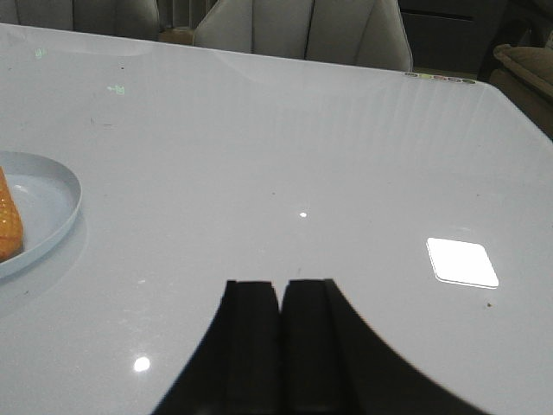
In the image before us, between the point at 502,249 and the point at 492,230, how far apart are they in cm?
2.9

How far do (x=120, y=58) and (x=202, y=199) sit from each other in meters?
0.455

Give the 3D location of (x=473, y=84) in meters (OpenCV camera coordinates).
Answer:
(0.384, -0.217, 0.823)

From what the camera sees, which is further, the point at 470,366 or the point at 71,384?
the point at 470,366

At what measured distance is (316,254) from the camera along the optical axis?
0.365m

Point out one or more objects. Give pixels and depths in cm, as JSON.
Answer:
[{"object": "plate", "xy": [51, 208], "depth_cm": 38.3}]

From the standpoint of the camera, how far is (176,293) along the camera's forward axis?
1.032 feet

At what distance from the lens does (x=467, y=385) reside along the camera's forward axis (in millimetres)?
274

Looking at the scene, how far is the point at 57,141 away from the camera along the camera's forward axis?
48.5 centimetres

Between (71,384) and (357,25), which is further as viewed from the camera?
(357,25)

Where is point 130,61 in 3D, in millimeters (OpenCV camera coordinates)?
(-248, -234, 739)

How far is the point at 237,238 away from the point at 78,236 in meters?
0.131

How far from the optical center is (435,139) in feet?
1.935

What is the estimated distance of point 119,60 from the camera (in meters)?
0.742

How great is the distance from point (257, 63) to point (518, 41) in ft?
4.762

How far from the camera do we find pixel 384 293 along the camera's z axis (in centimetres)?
33.5

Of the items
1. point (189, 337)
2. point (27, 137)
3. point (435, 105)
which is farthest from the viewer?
point (435, 105)

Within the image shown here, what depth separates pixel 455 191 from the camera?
1.565 feet
